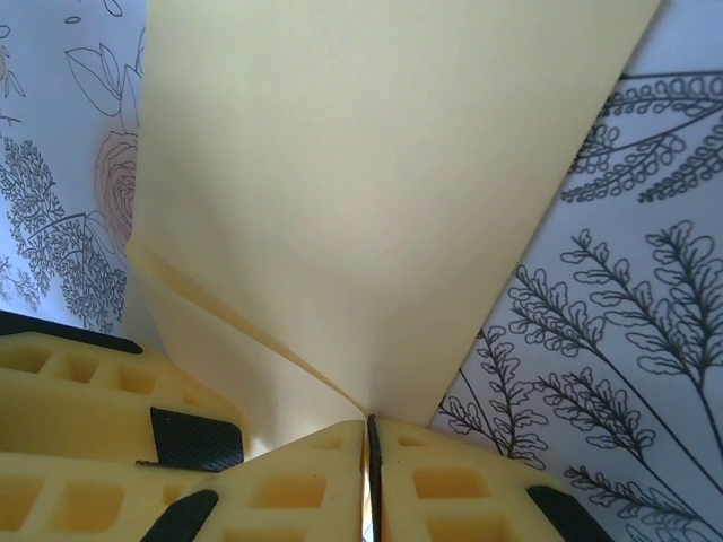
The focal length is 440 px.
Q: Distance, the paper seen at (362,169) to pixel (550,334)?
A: About 0.042 m.
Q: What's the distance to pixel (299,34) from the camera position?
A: Pixel (299,34) sits about 0.078 m away.
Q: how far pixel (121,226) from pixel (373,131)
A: Close to 0.089 m.
